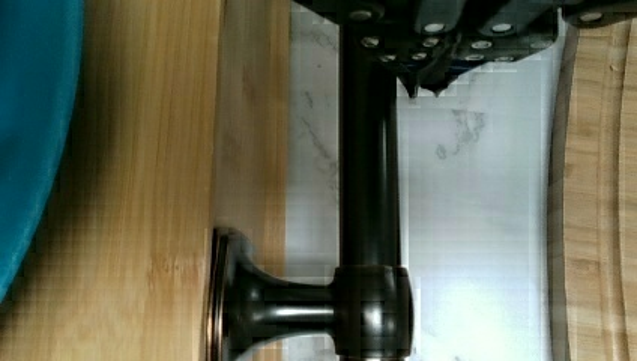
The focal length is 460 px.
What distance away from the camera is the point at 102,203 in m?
0.11

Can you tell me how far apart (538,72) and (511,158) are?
0.04 metres

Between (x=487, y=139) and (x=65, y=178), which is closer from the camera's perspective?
(x=65, y=178)

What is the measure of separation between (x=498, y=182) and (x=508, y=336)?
0.07 meters

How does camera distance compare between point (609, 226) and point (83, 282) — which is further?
point (609, 226)

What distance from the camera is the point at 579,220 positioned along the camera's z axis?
204mm

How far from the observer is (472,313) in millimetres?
200

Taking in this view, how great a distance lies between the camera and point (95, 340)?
0.348 feet

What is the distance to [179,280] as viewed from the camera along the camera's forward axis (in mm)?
108

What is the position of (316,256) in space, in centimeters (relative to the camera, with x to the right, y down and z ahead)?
(-0.4, 3.7, 21.5)

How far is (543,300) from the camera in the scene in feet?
0.65

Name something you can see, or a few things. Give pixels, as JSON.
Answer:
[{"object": "round bracket", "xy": [293, 309]}, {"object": "handle", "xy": [368, 173]}]

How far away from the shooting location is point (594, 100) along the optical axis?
0.705 feet

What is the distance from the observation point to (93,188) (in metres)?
0.11

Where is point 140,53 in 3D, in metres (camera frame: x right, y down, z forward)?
(-0.048, -0.032, 0.121)

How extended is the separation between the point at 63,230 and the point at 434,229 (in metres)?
0.15

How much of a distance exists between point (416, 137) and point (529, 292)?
0.276ft

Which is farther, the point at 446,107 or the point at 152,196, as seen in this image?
the point at 446,107
